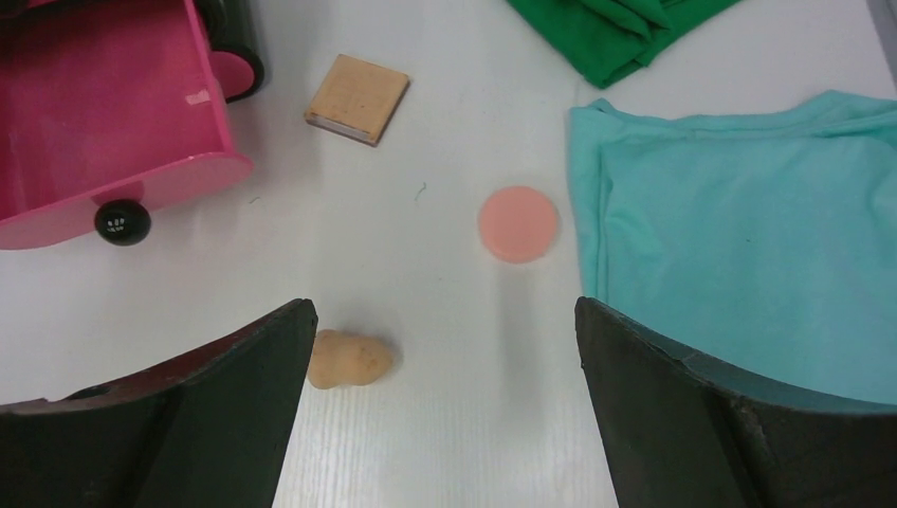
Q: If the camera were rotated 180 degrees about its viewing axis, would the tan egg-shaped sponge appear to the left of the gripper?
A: No.
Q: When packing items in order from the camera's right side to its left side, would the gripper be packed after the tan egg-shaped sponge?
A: No.
